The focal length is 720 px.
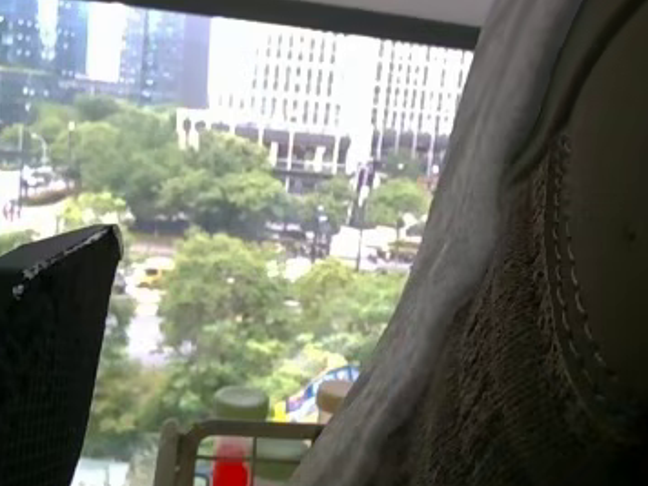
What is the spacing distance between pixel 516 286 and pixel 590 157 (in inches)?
0.59

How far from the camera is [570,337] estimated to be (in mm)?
68

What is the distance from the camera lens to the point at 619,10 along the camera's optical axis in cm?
7.0

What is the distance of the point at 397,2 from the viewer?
588mm

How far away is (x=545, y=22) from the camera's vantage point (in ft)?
0.300

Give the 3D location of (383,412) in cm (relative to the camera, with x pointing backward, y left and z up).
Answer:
(-8.9, -0.7, -2.0)

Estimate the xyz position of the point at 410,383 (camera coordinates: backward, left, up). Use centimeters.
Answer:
(-8.8, -1.0, -1.7)

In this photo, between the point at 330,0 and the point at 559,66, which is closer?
the point at 559,66

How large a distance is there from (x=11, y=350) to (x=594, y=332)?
5.5cm

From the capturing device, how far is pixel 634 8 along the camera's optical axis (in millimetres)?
68

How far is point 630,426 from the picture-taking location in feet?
0.222

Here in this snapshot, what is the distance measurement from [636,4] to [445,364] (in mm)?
43

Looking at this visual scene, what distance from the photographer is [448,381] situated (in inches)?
3.20

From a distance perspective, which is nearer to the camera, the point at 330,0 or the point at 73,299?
the point at 73,299

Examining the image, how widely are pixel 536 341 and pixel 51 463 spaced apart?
0.169 ft

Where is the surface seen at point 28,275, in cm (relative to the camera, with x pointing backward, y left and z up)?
(-7.5, 3.1, -0.3)

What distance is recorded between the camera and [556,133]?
0.073 metres

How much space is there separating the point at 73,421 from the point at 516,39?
7.4cm

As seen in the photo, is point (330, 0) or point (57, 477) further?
point (330, 0)

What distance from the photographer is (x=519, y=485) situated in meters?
0.070
